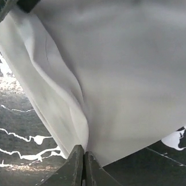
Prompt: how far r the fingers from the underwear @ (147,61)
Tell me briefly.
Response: approx 77 mm

